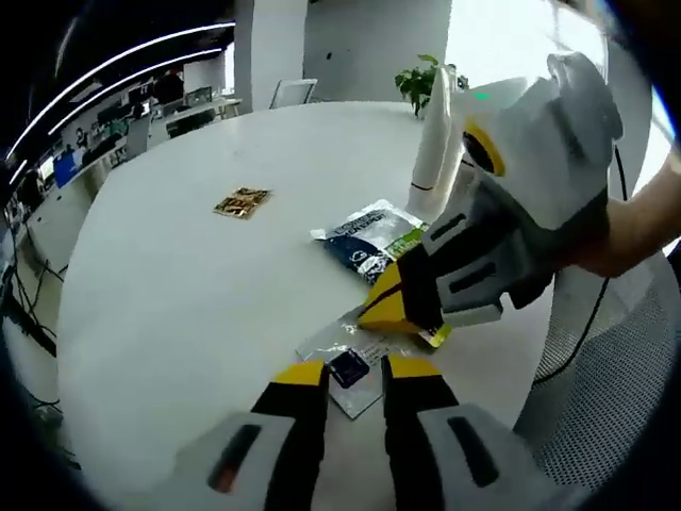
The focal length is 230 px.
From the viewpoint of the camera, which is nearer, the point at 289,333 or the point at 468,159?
the point at 289,333

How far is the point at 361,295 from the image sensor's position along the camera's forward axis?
0.597 feet

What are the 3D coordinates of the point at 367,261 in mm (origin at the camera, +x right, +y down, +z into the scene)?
(21, 6, 203)

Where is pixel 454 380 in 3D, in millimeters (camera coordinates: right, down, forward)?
(79, 91, 129)

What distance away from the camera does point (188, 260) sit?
19.8 centimetres

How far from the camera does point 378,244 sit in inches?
8.62

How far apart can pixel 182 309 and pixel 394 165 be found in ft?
1.274

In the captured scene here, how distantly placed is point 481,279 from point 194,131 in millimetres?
1067

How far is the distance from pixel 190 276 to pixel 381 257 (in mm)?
189

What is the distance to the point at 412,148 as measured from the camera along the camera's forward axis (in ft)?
1.547

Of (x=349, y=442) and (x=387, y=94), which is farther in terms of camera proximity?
(x=387, y=94)

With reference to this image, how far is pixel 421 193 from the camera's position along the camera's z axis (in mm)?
259

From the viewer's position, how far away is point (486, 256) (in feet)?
0.330

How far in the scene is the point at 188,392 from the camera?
110mm

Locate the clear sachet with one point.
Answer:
(351, 367)

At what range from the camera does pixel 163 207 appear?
27.3 centimetres

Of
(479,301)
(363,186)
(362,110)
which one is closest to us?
(479,301)

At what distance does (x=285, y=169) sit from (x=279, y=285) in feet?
0.783
